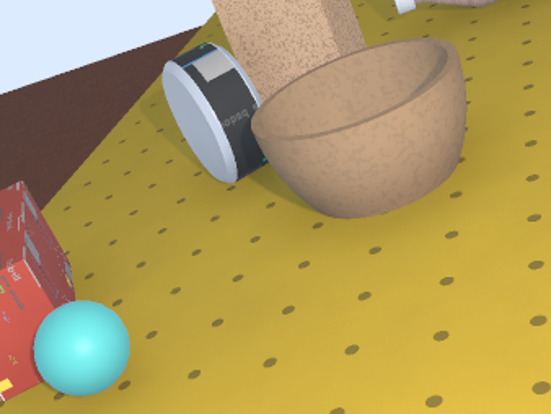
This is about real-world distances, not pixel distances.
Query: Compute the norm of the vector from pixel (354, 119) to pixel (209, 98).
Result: 8.6 centimeters
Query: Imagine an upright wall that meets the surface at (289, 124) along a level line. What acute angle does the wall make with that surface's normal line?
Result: 81°
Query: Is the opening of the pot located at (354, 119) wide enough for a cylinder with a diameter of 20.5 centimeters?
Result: no
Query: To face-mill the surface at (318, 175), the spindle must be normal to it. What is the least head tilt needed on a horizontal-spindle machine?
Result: 11°
